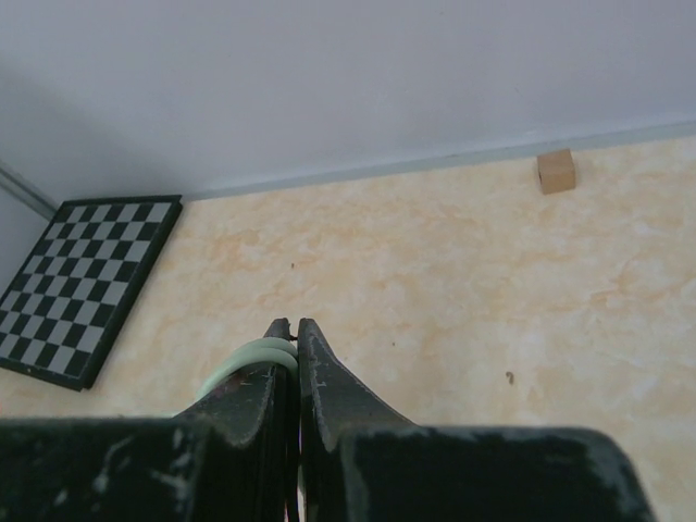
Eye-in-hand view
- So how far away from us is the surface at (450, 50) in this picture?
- 47.8 centimetres, roughly.
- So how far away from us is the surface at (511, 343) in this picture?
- 43.2 centimetres, roughly.
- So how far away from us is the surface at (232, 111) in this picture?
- 59.4 centimetres, roughly.
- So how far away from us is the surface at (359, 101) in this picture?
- 54.8 centimetres, roughly.
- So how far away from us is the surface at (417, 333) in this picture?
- 47.0 centimetres, roughly.
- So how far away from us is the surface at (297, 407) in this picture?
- 10.5 centimetres, roughly.
